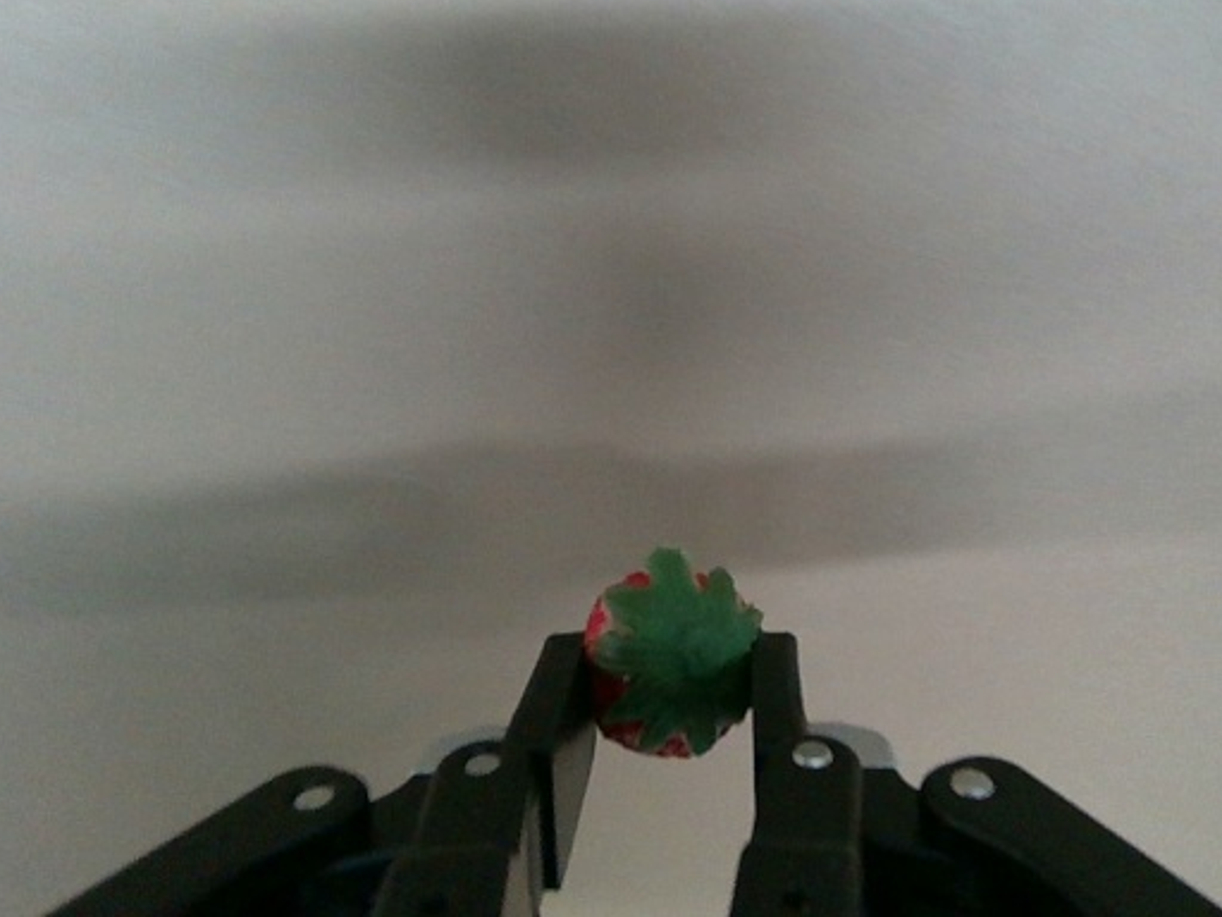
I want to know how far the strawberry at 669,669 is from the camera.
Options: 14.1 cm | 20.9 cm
14.1 cm

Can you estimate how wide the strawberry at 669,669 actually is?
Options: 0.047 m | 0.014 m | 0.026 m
0.026 m

